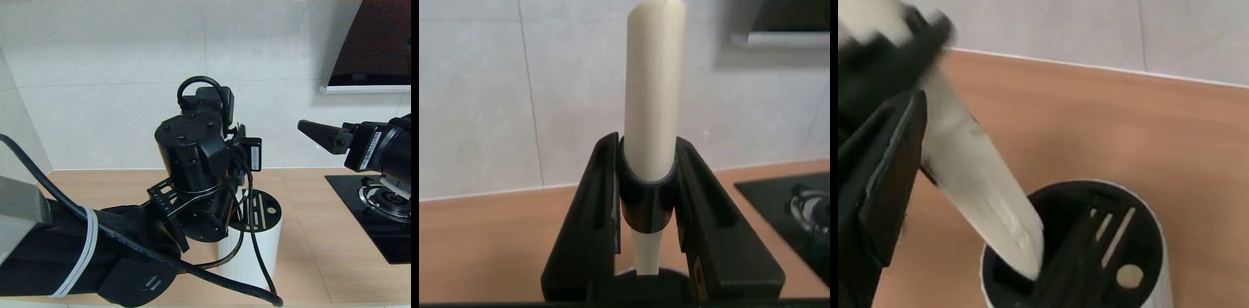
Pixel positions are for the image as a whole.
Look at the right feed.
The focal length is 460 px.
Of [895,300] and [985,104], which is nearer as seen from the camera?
[895,300]

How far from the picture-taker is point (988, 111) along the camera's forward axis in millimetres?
861

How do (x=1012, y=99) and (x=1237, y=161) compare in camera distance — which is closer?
(x=1237, y=161)

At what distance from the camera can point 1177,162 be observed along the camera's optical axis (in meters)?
0.650

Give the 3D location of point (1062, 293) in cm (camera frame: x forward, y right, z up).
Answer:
(33.5, 1.4, -10.0)

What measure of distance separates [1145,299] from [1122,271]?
0.026 meters

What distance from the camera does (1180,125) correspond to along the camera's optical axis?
704mm

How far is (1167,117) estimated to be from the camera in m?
0.725

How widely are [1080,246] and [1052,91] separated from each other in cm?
53.7

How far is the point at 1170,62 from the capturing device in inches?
31.07

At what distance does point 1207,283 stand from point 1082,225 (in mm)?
227

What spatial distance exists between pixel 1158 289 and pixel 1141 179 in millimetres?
306

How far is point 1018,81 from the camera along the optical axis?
2.999 ft

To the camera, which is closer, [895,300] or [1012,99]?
[895,300]

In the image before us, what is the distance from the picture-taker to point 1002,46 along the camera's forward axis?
0.966 meters

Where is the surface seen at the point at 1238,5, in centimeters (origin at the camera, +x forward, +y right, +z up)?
(65.5, 29.6, 22.4)

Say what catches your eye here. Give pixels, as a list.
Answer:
- utensil (971,167)

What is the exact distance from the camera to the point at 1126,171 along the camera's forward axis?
0.664 metres
